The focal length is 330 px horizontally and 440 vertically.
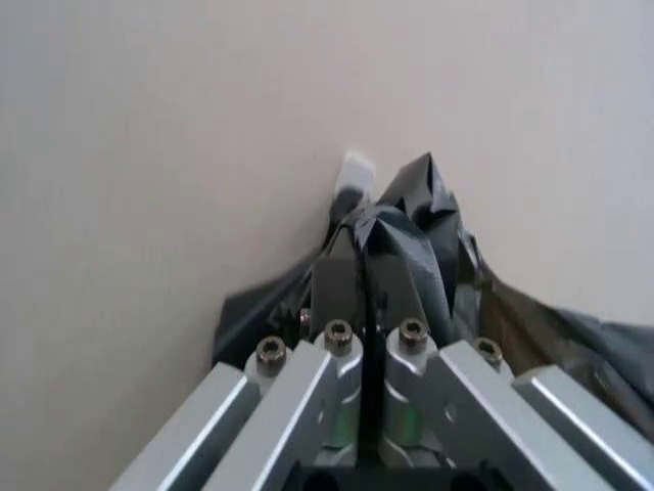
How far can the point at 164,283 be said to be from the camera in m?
0.36

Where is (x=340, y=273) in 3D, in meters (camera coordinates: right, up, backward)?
(0.006, -0.007, -0.117)

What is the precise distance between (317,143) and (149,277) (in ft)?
0.73

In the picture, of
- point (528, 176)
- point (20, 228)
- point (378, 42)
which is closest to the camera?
point (20, 228)

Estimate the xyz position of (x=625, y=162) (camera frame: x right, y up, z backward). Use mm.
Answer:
(615, 131, -668)

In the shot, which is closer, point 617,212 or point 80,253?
point 80,253

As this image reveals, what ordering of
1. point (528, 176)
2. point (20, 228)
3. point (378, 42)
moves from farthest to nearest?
point (528, 176) > point (378, 42) > point (20, 228)

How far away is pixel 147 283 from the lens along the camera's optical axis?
350mm

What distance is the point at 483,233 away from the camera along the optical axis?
21.47 inches

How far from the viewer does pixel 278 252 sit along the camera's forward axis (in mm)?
406

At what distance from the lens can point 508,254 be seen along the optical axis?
0.58m

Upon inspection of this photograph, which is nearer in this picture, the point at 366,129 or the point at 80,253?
the point at 80,253

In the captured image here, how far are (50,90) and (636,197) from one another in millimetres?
1001

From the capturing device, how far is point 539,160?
0.57 metres

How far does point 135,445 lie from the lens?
0.37m

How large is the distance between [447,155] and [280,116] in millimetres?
258

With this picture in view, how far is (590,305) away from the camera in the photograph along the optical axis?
70.0cm

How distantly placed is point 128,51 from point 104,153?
77mm

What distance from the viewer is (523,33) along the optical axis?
0.51 meters

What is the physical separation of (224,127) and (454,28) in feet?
1.10

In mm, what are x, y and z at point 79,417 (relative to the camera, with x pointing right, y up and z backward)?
(-257, -134, -341)

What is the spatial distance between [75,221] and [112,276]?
52mm

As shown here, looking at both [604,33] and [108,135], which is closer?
[108,135]
